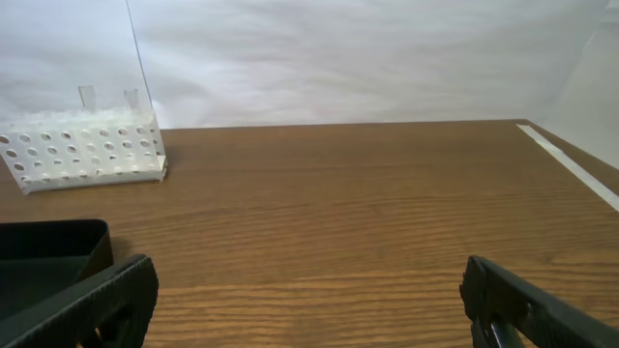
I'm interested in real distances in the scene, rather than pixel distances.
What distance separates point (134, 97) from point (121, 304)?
0.586m

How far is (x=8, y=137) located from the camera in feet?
1.276

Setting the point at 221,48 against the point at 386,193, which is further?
the point at 221,48

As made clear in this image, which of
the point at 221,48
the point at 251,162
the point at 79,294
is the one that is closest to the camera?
the point at 79,294

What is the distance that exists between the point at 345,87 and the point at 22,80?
1.848ft

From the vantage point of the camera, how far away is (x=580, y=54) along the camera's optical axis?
0.618 meters

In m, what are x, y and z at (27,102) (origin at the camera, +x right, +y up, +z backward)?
(-0.500, 0.133, -0.555)

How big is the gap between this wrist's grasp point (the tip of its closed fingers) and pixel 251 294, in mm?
219

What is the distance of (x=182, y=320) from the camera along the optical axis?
10.63 inches

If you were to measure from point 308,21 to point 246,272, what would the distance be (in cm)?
42.6

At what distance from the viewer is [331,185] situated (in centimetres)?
45.6

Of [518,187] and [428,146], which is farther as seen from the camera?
[428,146]

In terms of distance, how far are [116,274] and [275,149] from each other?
0.469m

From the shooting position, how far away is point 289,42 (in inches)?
21.64

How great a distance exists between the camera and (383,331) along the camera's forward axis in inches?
10.50

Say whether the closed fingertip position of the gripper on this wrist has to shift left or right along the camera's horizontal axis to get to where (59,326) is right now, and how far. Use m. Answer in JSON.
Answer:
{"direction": "left", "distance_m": 0.051}

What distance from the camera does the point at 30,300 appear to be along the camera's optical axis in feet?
0.921

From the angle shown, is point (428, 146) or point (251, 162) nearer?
point (251, 162)

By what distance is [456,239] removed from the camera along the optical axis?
1.198 ft

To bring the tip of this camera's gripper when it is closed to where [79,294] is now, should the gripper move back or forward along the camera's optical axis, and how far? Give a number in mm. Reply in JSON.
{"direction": "back", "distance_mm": 27}

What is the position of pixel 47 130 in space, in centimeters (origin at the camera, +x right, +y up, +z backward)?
(-33.1, 6.0, -39.5)

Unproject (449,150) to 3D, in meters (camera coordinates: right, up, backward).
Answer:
(0.247, 0.048, -0.556)

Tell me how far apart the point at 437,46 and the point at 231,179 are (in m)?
0.444

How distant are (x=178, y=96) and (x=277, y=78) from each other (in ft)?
0.604

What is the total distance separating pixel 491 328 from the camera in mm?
83

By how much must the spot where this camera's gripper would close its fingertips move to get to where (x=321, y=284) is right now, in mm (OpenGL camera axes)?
(11, -75, -209)

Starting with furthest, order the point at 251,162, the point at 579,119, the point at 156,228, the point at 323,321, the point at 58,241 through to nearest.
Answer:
the point at 579,119 → the point at 251,162 → the point at 156,228 → the point at 58,241 → the point at 323,321
